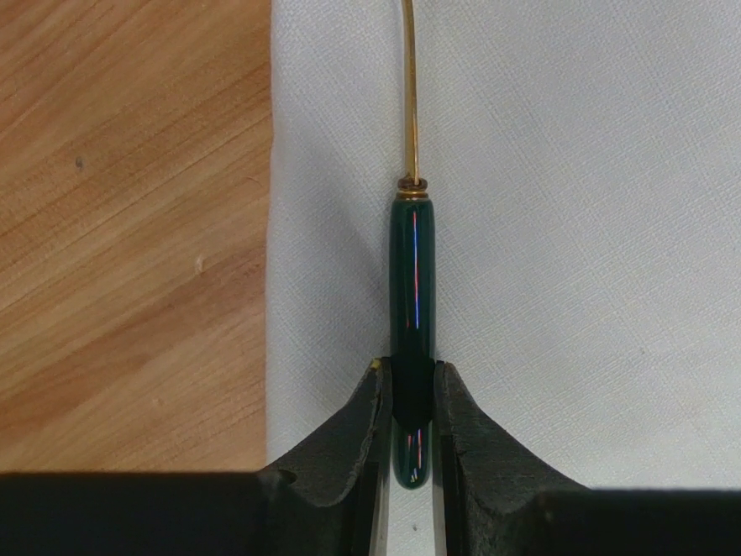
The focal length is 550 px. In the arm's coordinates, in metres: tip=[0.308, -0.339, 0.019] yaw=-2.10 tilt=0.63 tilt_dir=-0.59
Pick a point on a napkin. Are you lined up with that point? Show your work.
Napkin: pixel (630, 252)
Where the gripper would land, going straight down: (414, 366)
Error right in the image: about 0.059 m
Error up in the image: about 0.033 m
Image right, in the arm's axes = (cos(yaw), sin(yaw)) = (cos(-2.10), sin(-2.10)) = (-0.505, -0.863)
Image up, in the arm's axes = (-sin(yaw), cos(yaw)) = (0.863, -0.505)
Move = error right * image right + error up * image up = 0.059 * (-0.505, -0.863) + 0.033 * (0.863, -0.505) = (-0.001, -0.068) m
Target = tip + move = (0.308, -0.339) + (-0.001, -0.068) = (0.307, -0.407) m
Distance to move = sqrt((-0.001)^2 + (-0.068)^2) = 0.068 m
Lined up (within 0.02 m)? 0.068 >= 0.02, so no
